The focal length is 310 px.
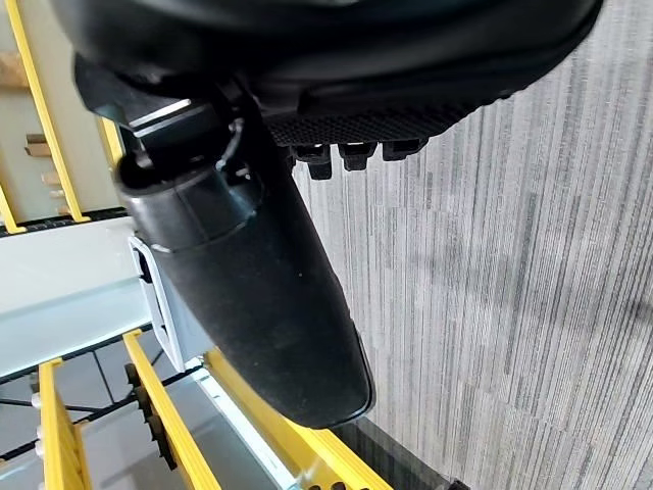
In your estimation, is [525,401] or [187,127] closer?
[187,127]

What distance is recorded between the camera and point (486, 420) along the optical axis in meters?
0.74

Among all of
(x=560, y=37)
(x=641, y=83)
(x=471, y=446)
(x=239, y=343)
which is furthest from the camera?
(x=471, y=446)

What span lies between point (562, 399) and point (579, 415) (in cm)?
3.9

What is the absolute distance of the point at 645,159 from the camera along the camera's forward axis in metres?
0.44

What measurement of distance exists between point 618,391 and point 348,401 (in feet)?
2.31

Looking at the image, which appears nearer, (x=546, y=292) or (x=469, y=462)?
(x=546, y=292)

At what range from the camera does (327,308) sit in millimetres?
75

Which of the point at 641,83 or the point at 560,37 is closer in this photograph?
the point at 560,37

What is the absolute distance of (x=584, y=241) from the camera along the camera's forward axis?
51.4cm

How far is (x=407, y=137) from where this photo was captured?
7.8 centimetres

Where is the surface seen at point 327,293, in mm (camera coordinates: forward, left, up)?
(75, -1, -10)

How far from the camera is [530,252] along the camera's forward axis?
580mm

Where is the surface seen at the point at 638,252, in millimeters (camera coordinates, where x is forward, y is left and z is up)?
(466, -481, 2)

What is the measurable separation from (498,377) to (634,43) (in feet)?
2.08

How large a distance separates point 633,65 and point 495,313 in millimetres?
463

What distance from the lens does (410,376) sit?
2.947ft

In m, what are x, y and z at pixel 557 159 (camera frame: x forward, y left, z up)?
(0.516, -0.391, 0.157)

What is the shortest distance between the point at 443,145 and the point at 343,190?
32.6cm

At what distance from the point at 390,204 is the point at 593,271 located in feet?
1.41

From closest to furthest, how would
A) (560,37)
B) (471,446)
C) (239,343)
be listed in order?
(560,37), (239,343), (471,446)

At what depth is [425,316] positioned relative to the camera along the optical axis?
0.80m

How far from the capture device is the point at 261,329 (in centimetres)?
6.9
